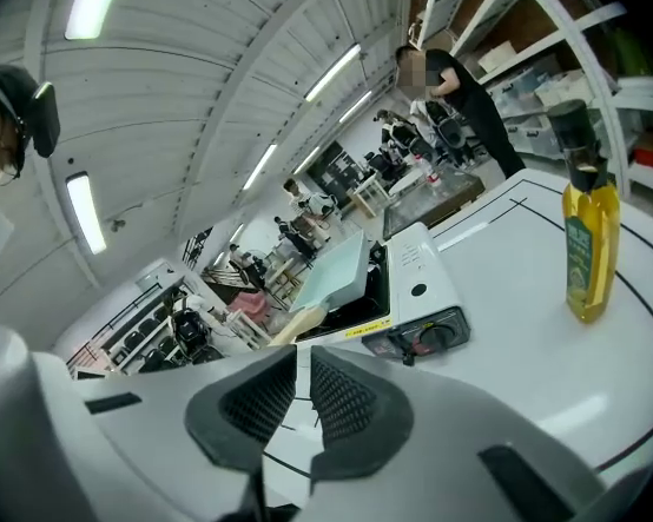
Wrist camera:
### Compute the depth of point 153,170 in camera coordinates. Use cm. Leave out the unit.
155.2

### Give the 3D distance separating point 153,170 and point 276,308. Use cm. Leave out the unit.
332.0

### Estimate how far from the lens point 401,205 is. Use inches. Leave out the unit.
51.2

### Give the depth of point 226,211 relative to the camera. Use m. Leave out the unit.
4.480

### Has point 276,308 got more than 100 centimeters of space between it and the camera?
Yes

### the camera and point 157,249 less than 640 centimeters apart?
Yes

